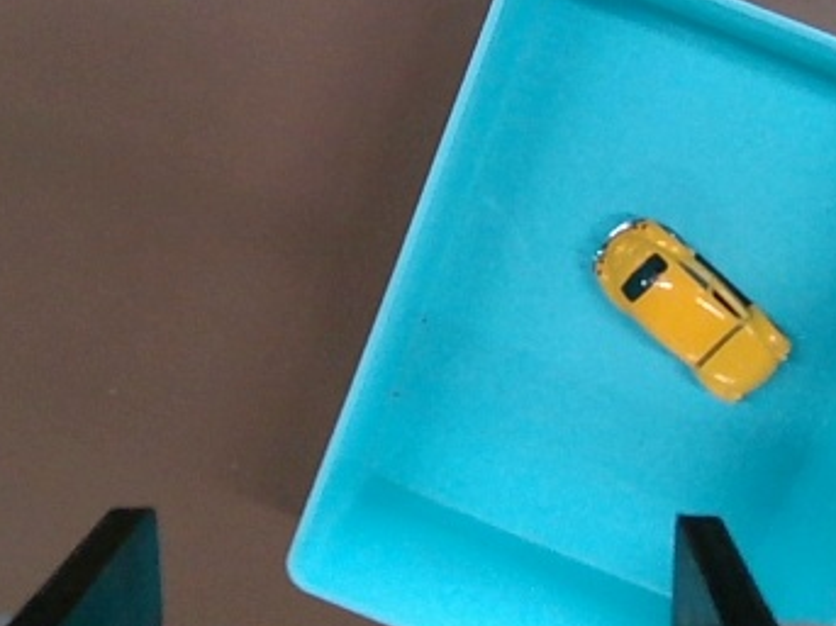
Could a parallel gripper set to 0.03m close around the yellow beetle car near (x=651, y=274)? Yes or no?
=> no
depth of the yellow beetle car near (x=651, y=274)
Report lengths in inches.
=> 18.3in
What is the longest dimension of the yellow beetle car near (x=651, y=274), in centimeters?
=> 10.5cm
